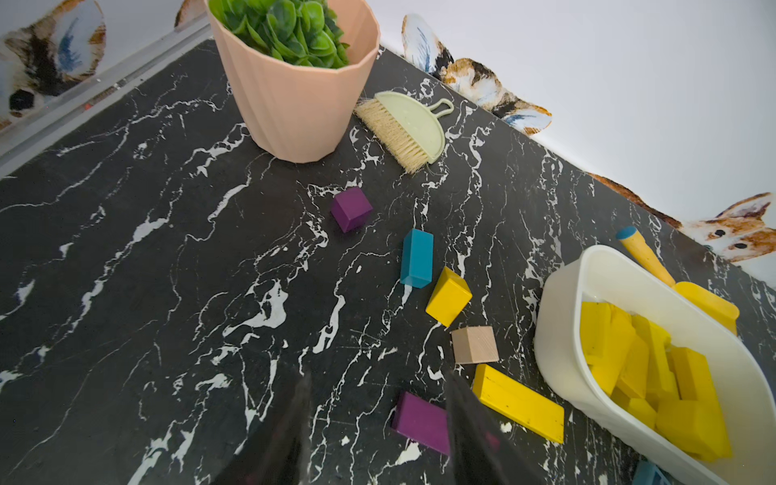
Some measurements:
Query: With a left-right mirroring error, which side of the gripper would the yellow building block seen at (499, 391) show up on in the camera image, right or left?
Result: left
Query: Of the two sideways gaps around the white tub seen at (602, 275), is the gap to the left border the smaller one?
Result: no
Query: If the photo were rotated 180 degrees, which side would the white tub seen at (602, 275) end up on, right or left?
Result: left
